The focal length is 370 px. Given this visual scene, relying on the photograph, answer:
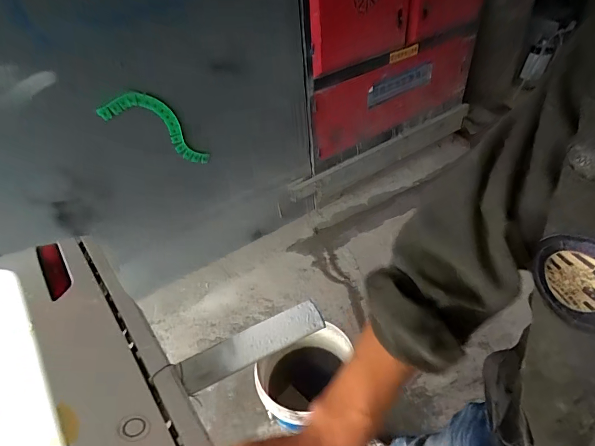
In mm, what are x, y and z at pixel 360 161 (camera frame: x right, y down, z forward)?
(321, -316, 1879)

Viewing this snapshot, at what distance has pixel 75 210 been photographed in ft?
4.334

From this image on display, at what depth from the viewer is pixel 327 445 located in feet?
0.963

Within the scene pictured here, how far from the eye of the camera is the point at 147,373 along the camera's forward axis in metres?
0.388

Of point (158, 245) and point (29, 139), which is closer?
point (29, 139)

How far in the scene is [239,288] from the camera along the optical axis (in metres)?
1.719

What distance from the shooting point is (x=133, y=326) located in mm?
444

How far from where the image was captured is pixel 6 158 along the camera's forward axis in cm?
110.6

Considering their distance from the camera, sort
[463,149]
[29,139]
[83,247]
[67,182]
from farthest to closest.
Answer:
[463,149], [67,182], [29,139], [83,247]

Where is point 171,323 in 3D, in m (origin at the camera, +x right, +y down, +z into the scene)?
(-0.549, 0.439, 1.610)

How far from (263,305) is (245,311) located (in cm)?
8.3

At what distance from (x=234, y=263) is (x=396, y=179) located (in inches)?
39.08

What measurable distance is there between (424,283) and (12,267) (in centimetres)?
56.3

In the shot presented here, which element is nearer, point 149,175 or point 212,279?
point 149,175

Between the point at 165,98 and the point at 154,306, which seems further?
the point at 154,306

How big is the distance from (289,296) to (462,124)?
1428mm

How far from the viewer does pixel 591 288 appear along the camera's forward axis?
0.243 metres

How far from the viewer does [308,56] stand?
1418mm

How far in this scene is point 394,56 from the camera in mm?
1626

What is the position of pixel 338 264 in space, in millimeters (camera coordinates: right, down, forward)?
(200, 200, 1785)

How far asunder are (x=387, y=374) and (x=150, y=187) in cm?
139.6

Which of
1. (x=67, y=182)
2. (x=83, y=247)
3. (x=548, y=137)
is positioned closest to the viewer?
(x=548, y=137)

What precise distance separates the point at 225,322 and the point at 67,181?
0.813 metres
